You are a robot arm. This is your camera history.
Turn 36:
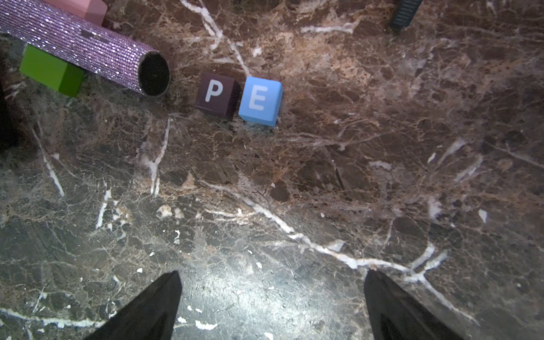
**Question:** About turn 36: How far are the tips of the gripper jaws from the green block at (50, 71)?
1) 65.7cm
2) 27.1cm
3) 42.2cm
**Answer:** 2

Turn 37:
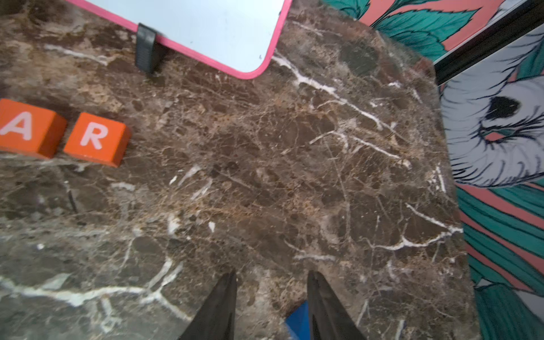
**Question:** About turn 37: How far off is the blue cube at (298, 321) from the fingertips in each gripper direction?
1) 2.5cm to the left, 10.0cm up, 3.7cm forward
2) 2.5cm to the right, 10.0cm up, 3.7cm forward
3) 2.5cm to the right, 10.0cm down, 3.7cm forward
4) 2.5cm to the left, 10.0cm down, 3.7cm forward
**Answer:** 3

